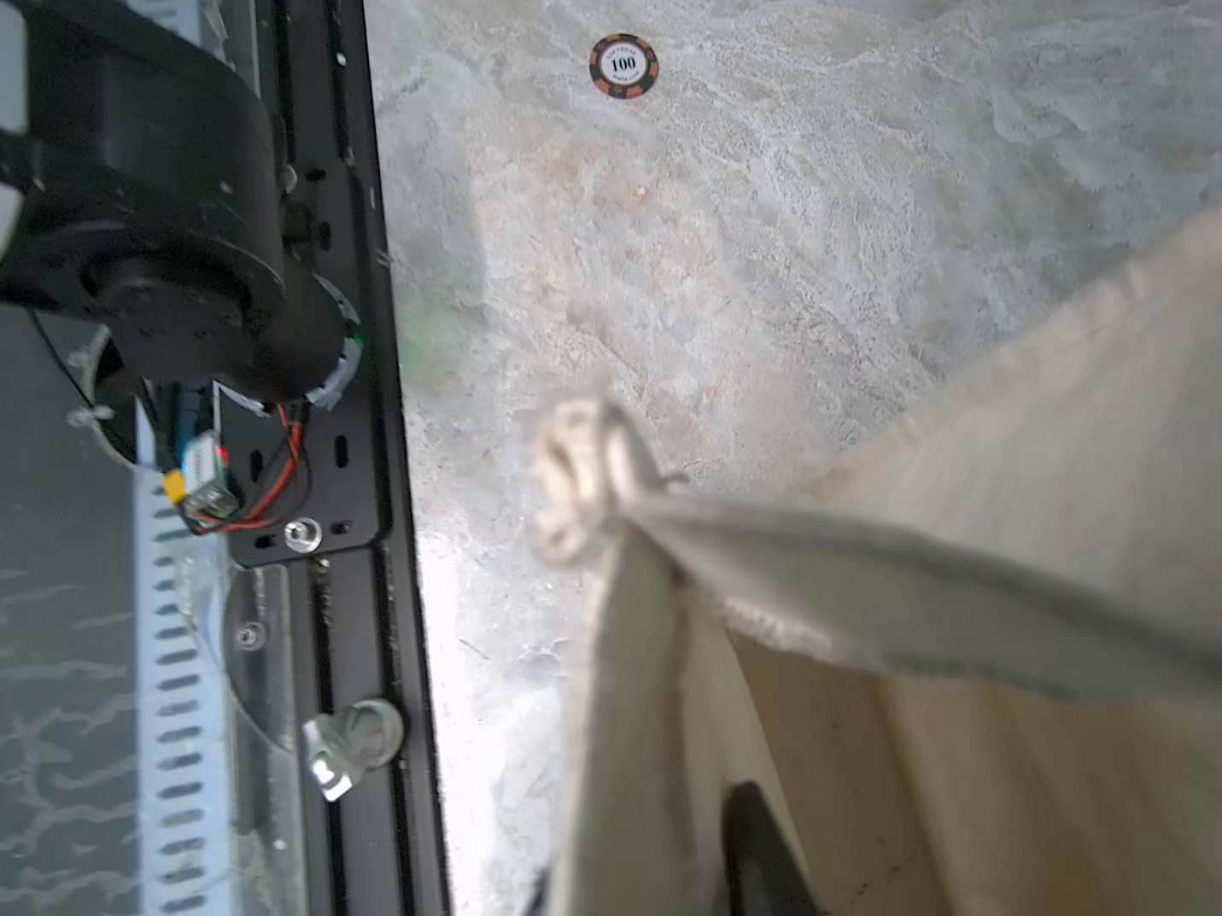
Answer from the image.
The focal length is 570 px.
Input: How wide is the poker chip at x=623, y=65, so I know how far to open the claw? [cm] Leave out the unit.
Output: 4.2
